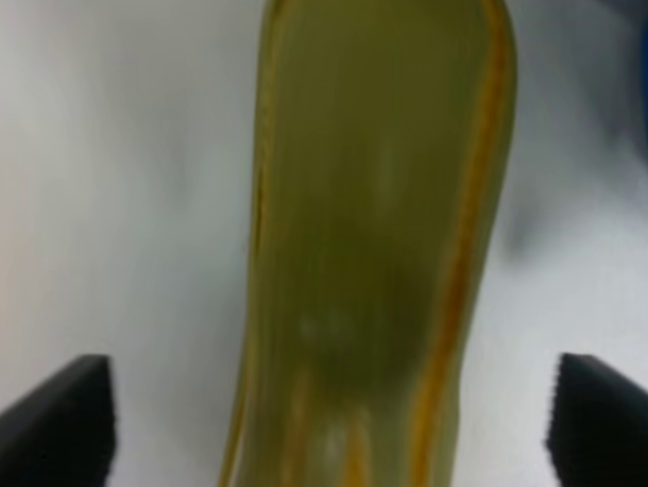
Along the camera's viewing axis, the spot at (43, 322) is 0.184 m out.
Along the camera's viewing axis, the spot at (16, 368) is 0.190 m out.
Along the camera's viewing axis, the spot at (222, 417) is 0.183 m out.
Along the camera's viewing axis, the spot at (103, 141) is 0.167 m out.
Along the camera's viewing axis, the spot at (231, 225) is 0.167 m out.
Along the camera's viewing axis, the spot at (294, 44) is 0.134 m out.
